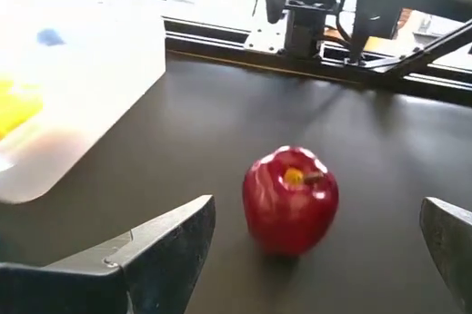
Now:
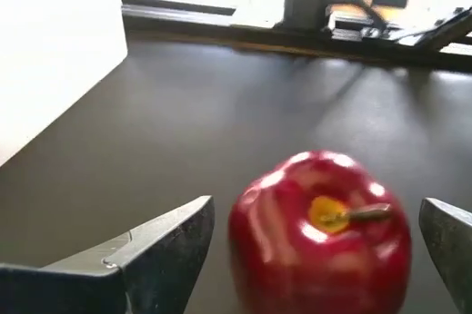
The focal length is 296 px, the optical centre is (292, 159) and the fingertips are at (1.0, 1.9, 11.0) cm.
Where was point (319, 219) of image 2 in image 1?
[289, 179]
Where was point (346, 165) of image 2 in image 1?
[310, 155]
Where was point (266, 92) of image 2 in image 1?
[267, 104]
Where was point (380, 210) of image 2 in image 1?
[319, 176]
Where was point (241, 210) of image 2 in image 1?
[250, 174]
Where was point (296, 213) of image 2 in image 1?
[279, 176]
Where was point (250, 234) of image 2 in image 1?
[255, 186]
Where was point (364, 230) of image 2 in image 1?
[310, 185]
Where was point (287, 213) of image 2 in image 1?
[274, 176]
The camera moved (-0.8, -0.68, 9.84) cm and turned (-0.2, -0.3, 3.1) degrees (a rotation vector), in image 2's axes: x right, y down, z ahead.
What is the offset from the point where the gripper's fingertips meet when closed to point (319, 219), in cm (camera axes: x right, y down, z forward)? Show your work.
Match in image 1: (289, 179)
Lens distortion: small
With the camera's turn undone = (289, 179) rotated by (0.2, 0.3, -3.1) degrees = (292, 178)
Parallax in y = 178 − 219 = -41 px
Pixels from centre = 178 − 159 = 19 px
Depth = (focal length × move down − pixels from centre × move ahead) ÷ parallax = (296 × (-0.68) − 19 × 9.84) ÷ (-41) = (-201.28 − 186.96) ÷ (-41) = -388.24 ÷ (-41) = 9.5 cm
Right of the camera = (x − centre x) × depth ÷ focal length = (319 − 292) × 9.5 ÷ 296 = 0.9 cm
Down from the camera = (y − centre y) × depth ÷ focal length = (219 − 159) × 9.5 ÷ 296 = 1.9 cm
From the fingertips = (right, down, depth) − fingertips = (0.9, 1.9, 9.5) − (1.0, 1.9, 11.0) = (-0.1, 0.0, -1.5) cm
Would closing now pinch that exact spot? yes
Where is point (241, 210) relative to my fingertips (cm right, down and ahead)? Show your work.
Match in image 1: (250, 174)
Lens distortion: small
With the camera's turn undone = (250, 174) rotated by (0.2, 0.3, -3.1) degrees = (252, 175)
Parallax in y = 175 − 210 = -35 px
Pixels from centre = 175 − 159 = 16 px
Depth = (focal length × move down − pixels from centre × move ahead) ÷ parallax = (296 × (-0.68) − 16 × 9.84) ÷ (-35) = (-201.28 − 157.44) ÷ (-35) = -358.72 ÷ (-35) = 10.2 cm
Right of the camera = (x − centre x) × depth ÷ focal length = (241 − 292) × 10.2 ÷ 296 = -1.8 cm
Down from the camera = (y − centre y) × depth ÷ focal length = (210 − 159) × 10.2 ÷ 296 = 1.8 cm
From the fingertips = (right, down, depth) − fingertips = (-1.8, 1.8, 10.2) − (1.0, 1.9, 11.0) = (-2.8, -0.1, -0.8) cm
Would closing now pinch that exact spot? maybe
